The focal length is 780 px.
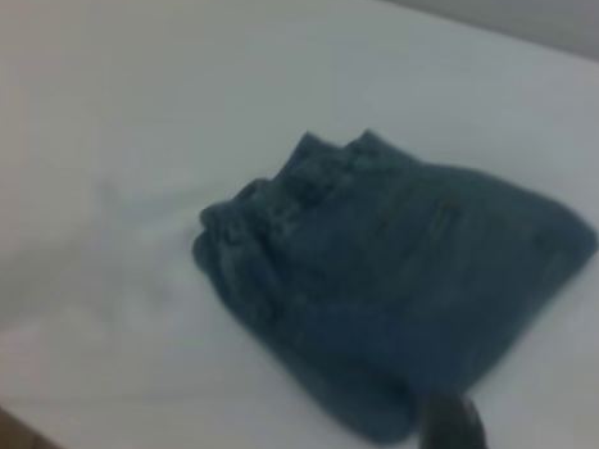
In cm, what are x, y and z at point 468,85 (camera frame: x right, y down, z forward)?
(17.1, -14.1, 78.7)

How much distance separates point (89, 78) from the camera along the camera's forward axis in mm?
871

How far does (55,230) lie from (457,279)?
38.4 cm

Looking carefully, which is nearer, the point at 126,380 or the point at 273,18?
the point at 126,380

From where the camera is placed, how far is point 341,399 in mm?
556

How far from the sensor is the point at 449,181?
644mm

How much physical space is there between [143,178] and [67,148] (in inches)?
3.88

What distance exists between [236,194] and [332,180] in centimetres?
11.4

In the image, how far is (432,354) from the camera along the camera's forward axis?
542 millimetres

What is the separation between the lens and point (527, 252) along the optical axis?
0.593 meters

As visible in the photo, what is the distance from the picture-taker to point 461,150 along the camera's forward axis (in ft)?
2.414

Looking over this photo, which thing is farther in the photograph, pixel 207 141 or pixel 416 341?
pixel 207 141

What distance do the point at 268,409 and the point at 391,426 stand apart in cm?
10.8

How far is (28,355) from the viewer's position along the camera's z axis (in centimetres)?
66.4

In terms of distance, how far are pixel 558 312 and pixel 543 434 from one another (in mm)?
104

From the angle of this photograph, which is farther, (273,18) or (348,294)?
(273,18)

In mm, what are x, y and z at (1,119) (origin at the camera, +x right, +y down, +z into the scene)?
(-316, -111, 848)

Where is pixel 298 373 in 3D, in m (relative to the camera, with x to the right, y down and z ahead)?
(-0.001, 0.113, 0.585)

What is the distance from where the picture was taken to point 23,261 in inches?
28.62

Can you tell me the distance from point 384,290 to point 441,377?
0.083m

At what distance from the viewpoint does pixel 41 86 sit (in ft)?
2.867
